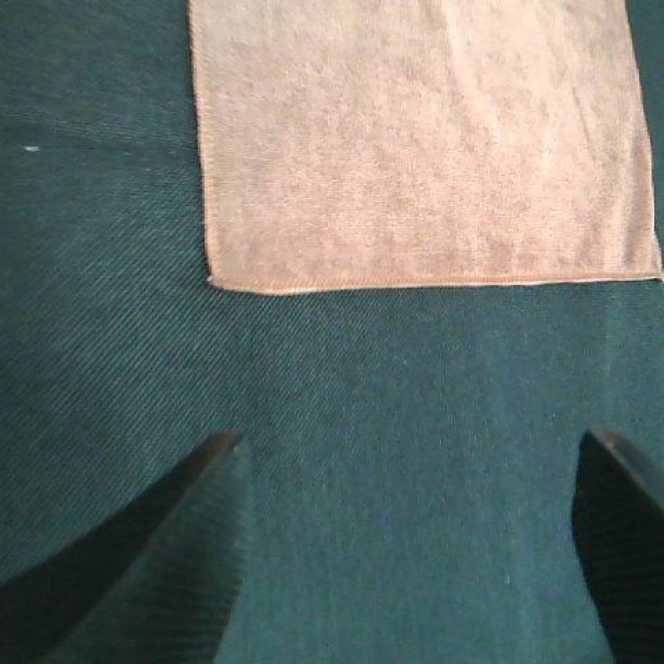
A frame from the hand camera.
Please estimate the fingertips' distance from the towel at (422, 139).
My estimate: 25.8 centimetres.
